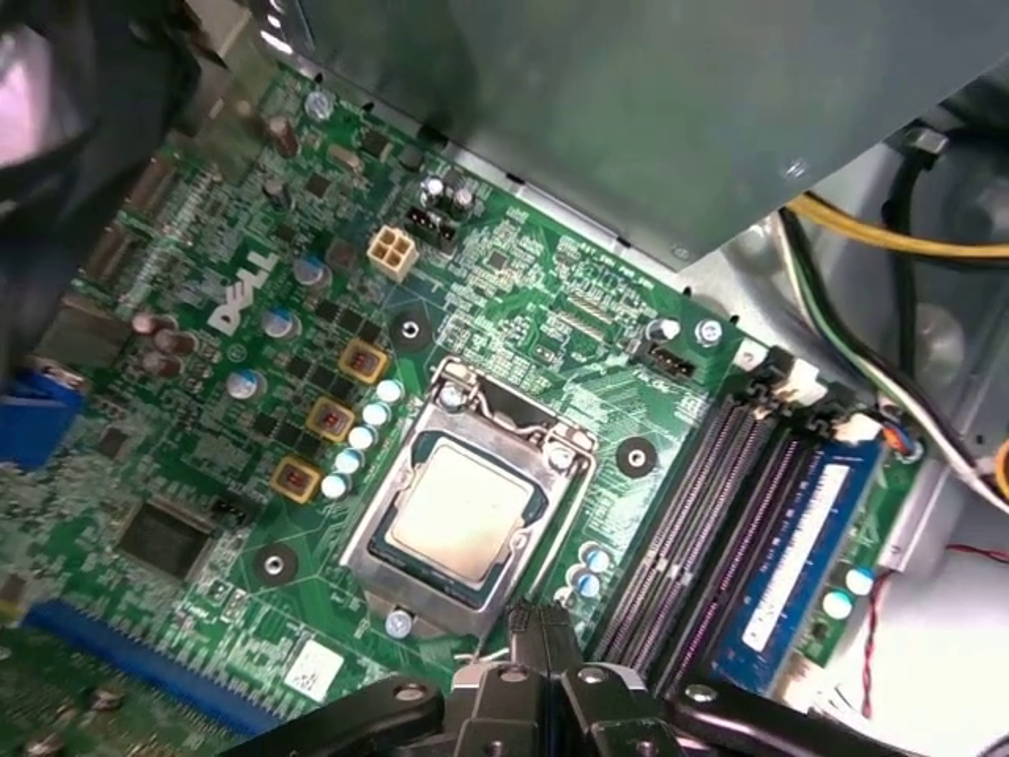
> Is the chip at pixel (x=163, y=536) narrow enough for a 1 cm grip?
No.
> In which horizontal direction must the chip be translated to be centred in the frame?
right
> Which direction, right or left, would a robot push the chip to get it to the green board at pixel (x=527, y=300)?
right
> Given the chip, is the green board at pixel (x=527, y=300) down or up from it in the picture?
up
